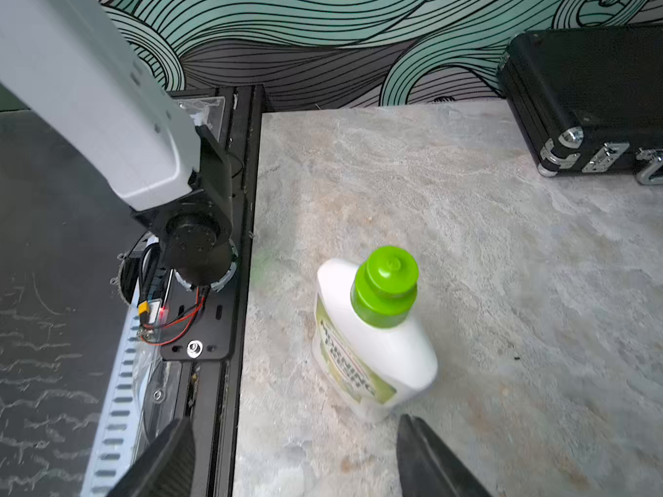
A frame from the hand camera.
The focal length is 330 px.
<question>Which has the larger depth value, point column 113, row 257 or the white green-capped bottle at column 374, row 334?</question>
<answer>point column 113, row 257</answer>
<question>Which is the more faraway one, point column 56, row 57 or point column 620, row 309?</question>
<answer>point column 620, row 309</answer>
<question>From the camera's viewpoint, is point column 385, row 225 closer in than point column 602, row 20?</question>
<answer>yes</answer>
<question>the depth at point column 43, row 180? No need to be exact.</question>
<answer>approx. 0.41 metres</answer>
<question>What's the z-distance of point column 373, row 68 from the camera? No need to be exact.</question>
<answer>approx. 0.52 metres</answer>
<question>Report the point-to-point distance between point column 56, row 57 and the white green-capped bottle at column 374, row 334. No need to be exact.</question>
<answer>approx. 0.20 metres</answer>
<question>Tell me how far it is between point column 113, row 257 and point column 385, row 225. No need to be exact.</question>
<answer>approx. 0.33 metres</answer>
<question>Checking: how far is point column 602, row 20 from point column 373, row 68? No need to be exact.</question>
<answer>approx. 0.31 metres</answer>
